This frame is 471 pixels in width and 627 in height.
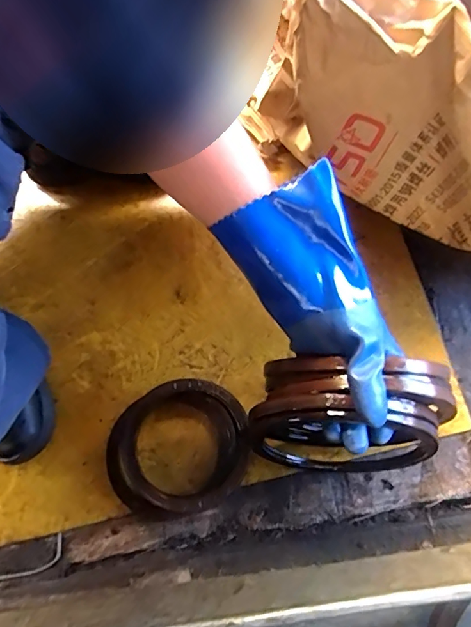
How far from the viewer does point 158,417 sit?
565 millimetres

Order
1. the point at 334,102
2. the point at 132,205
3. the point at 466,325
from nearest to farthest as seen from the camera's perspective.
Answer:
the point at 334,102, the point at 466,325, the point at 132,205

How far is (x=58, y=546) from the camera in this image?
0.538 meters

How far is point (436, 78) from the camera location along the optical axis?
431mm

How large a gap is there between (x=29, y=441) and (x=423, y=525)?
0.458 m

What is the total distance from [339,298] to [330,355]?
5.6 cm

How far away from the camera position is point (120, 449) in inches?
21.52

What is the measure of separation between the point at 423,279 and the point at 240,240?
331 millimetres

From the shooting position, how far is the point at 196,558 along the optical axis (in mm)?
517

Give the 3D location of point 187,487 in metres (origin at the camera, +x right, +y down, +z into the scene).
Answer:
(-0.056, 0.204, 0.543)

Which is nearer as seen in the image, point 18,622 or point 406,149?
point 18,622

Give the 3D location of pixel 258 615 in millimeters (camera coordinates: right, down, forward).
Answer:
(15, 195, 296)

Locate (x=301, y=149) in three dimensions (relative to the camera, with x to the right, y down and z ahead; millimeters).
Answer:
(84, -211, 582)

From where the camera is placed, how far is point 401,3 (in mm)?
390

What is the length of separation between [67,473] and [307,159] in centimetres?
48.9

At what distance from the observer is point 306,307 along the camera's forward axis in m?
0.384

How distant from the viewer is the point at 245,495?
54.3 centimetres

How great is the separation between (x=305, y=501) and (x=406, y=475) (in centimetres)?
12.3

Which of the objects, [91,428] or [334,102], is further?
[91,428]

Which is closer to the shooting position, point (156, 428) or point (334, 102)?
point (334, 102)

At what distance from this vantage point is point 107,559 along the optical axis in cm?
53.2

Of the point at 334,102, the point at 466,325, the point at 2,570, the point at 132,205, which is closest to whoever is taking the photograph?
the point at 334,102

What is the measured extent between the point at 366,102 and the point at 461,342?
32.2cm
